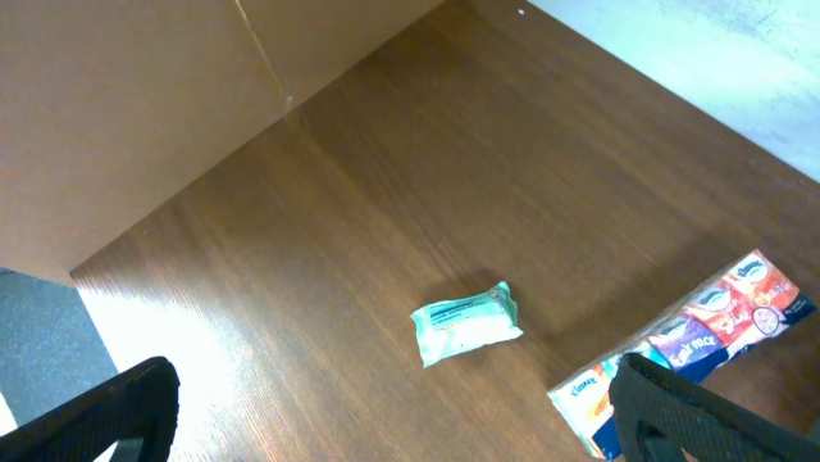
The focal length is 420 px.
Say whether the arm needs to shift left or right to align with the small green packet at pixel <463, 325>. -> Right
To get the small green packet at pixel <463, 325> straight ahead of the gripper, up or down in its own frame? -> Down
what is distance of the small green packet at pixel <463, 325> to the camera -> 45.1 cm
